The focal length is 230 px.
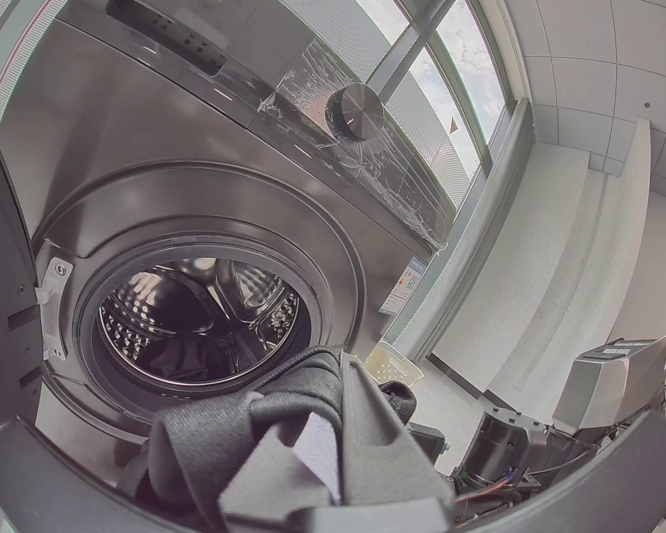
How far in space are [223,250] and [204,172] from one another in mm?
74

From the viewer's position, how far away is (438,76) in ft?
3.494

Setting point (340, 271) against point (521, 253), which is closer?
point (340, 271)

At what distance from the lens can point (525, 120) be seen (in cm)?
153.1

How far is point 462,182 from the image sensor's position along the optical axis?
175.2 cm

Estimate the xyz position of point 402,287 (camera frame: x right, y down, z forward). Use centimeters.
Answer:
(11.9, 3.7, 38.7)

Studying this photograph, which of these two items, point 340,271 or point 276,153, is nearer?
point 276,153

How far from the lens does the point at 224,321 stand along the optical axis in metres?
0.567

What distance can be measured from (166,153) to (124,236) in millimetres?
81

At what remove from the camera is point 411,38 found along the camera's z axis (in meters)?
0.806

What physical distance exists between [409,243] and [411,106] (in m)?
1.176

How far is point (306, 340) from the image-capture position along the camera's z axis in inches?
13.26

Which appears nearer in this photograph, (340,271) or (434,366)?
(340,271)

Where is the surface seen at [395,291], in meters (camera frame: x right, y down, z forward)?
(0.104, 0.043, 0.381)

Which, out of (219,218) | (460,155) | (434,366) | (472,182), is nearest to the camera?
(219,218)

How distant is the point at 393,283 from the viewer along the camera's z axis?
1.203 ft

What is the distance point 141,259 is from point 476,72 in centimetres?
218.7

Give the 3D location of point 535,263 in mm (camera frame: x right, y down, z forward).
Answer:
(1909, 24, 1740)

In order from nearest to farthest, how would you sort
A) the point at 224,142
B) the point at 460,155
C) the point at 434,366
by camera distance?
the point at 224,142
the point at 460,155
the point at 434,366

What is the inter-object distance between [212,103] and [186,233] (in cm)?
11.4

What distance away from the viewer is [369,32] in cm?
77.2

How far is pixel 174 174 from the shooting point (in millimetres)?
153

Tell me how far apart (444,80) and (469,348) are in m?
2.287
